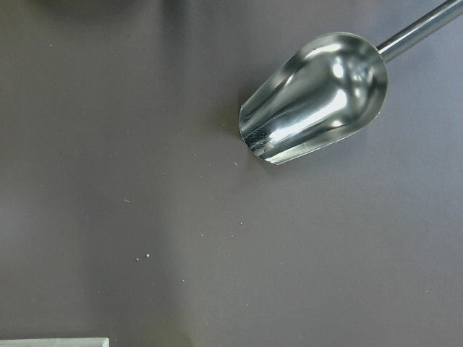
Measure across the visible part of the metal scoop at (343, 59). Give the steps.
Actual size ~ 8.8 cm
Opposite edges: (322, 35), (382, 105)
Apparent size = sqrt((382 - 322)**2 + (105 - 35)**2) = 92 px
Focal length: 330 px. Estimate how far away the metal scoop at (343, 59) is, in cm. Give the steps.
Depth = focal length * actual size / apparent size = 330 * 8.8 / 92 = 31.6 cm
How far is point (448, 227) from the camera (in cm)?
36.7
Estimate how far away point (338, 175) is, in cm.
35.8
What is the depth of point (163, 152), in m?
0.345
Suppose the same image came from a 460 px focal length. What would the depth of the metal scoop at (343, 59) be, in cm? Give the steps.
Depth = focal length * actual size / apparent size = 460 * 8.8 / 92 = 44.0 cm
